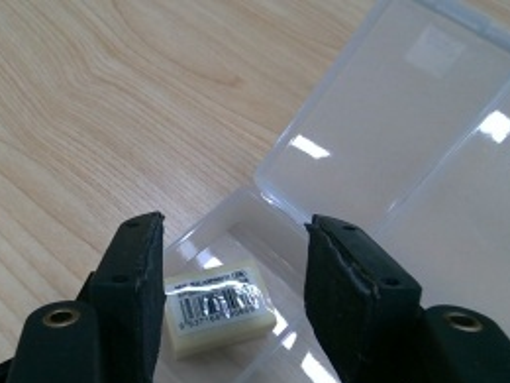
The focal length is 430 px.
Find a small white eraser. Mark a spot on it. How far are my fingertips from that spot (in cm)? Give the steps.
Where the fingertips would meet: pixel (235, 260), depth ≈ 11.2 cm
Small white eraser: pixel (220, 317), depth ≈ 13.0 cm
Forward = object depth - fingertip depth = 13.0 - 11.2 = 1.8 cm
Right of the fingertips ≈ -0.3 cm
Down from the fingertips ≈ 1.8 cm
Straight-line distance = sqrt(forward^2 + right^2 + down^2) = sqrt(1.8^2 + (-0.3)^2 + 1.8^2) = 2.6 cm
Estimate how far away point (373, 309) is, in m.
0.072
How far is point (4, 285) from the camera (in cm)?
14.2
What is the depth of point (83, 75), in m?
0.195
